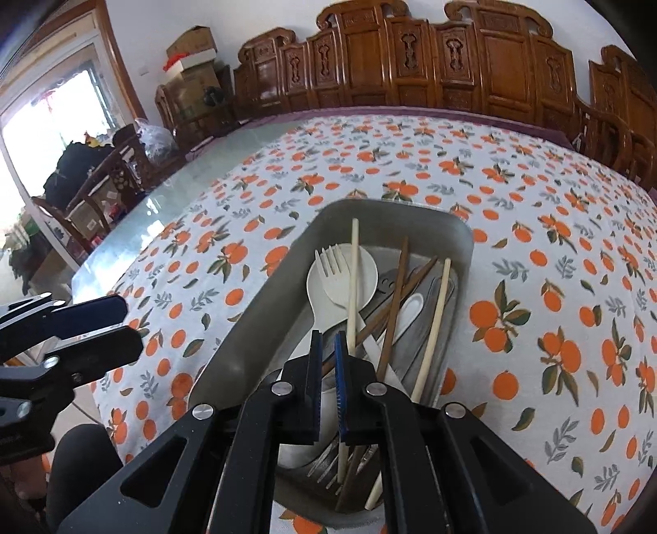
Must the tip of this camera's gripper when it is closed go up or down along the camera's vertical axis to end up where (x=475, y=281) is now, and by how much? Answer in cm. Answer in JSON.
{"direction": "up", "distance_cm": 3.3}

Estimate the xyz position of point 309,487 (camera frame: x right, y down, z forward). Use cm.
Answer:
(-1.1, 13.3, 11.8)

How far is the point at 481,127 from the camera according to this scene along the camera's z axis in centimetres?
41.9

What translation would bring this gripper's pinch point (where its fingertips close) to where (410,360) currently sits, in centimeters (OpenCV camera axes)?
(5.6, 2.1, 3.2)

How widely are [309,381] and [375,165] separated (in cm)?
35.1

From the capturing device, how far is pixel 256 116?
151.8 cm

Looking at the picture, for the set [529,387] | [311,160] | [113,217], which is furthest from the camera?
[113,217]

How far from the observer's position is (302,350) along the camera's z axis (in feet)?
0.530

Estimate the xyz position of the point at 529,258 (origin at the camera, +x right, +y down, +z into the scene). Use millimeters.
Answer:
(196, -19, 188)

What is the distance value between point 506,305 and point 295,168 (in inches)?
15.13

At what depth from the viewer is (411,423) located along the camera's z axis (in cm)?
6.2

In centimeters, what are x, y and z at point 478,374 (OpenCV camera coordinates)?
(10.4, 6.7, 14.2)

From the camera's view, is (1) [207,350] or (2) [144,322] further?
(2) [144,322]

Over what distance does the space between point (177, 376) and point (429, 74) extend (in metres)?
1.361

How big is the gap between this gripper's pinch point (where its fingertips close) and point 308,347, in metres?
0.037

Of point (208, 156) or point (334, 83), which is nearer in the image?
point (208, 156)

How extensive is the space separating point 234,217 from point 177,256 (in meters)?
0.103

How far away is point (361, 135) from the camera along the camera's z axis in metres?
0.462

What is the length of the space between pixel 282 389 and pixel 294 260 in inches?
4.77

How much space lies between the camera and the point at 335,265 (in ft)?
0.666

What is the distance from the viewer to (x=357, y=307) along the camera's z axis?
7.28 inches

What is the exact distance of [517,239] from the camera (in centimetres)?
20.5

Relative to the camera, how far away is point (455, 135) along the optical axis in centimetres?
39.5

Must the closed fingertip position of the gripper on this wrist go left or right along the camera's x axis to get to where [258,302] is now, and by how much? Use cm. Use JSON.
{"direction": "left", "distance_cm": 4.6}

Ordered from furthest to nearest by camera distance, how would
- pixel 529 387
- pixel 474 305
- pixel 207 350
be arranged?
1. pixel 207 350
2. pixel 474 305
3. pixel 529 387

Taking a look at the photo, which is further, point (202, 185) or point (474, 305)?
point (202, 185)

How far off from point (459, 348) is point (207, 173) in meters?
0.636
